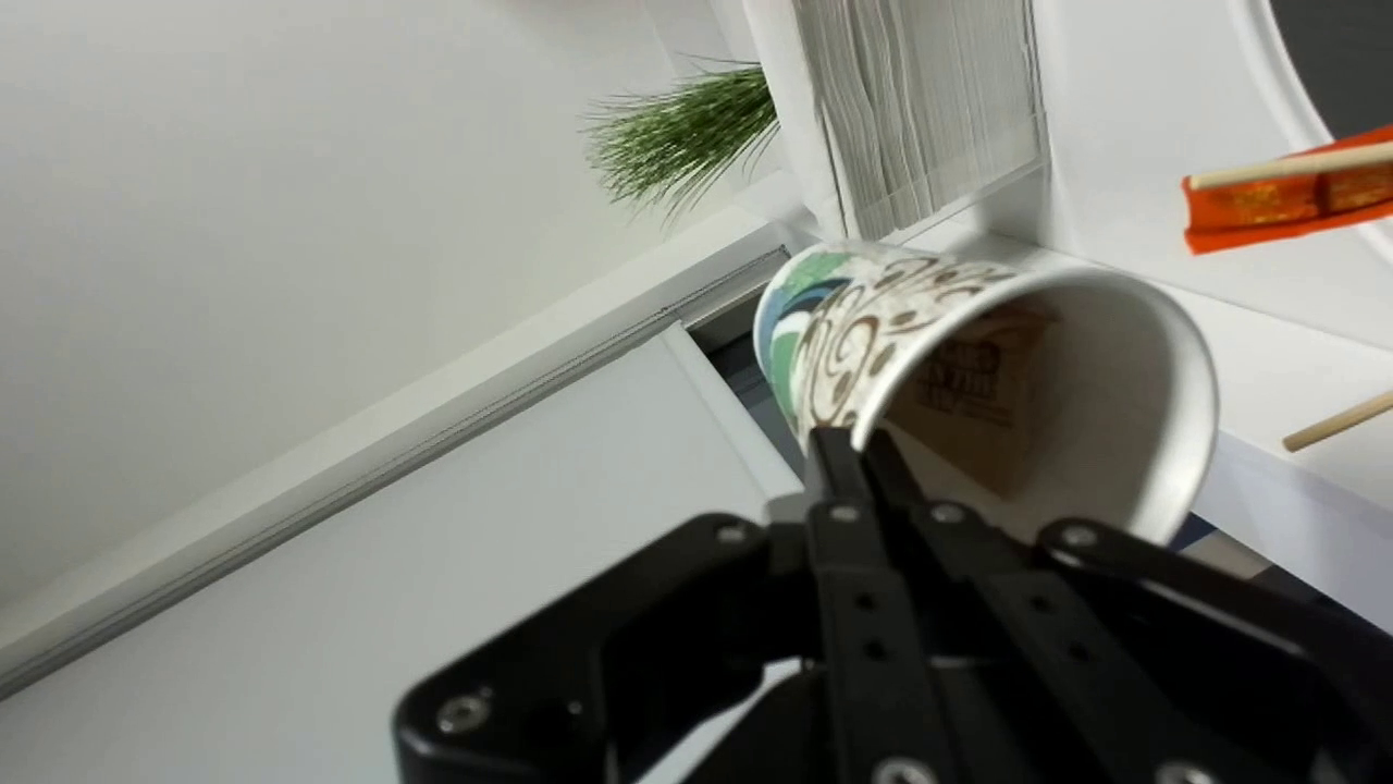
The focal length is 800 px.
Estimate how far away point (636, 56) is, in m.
1.309
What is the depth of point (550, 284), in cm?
138.0
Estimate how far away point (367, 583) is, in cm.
97.3
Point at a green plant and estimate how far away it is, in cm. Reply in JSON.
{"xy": [669, 139], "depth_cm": 93.0}
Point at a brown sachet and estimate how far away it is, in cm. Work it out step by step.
Pixel: (960, 406)
Edge pixels: (944, 458), (1045, 314)
Size in pixels = sqrt((1045 - 944)^2 + (458 - 314)^2) = 176 px
Actual size: about 5.0 cm
Depth = focal length * actual size / size in pixels = 800 * 5.0 / 176 = 22.7 cm
